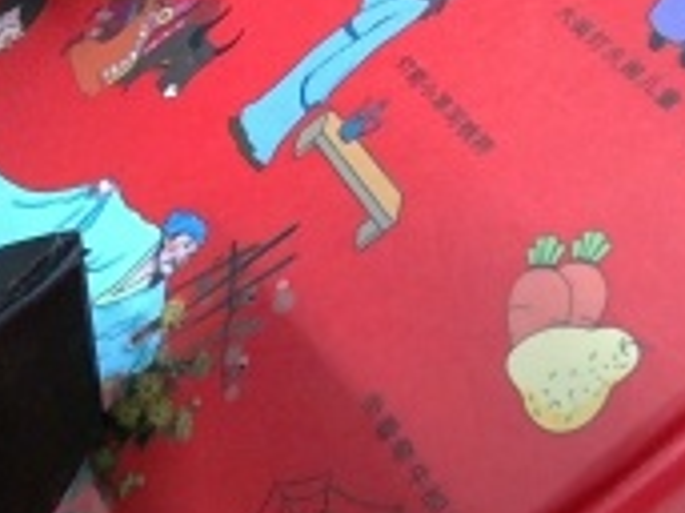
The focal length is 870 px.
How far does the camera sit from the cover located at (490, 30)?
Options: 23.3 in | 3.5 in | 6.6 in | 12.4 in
3.5 in
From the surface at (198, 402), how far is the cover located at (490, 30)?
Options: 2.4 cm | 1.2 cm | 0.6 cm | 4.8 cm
4.8 cm
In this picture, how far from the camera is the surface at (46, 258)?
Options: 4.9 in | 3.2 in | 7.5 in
3.2 in
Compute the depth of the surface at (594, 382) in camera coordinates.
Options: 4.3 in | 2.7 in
2.7 in
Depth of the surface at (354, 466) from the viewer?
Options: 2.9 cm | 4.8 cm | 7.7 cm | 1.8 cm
7.7 cm
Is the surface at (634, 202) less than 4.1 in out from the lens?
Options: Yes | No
Yes
